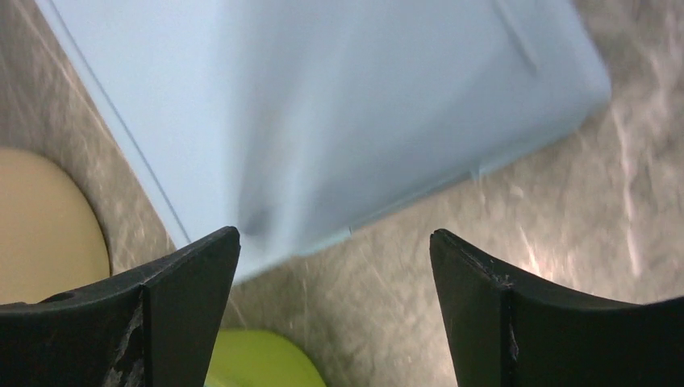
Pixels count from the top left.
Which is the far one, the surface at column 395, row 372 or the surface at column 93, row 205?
surface at column 93, row 205
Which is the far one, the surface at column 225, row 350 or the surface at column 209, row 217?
surface at column 225, row 350
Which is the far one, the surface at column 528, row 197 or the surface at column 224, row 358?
surface at column 224, row 358
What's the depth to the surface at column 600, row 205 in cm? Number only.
16.9
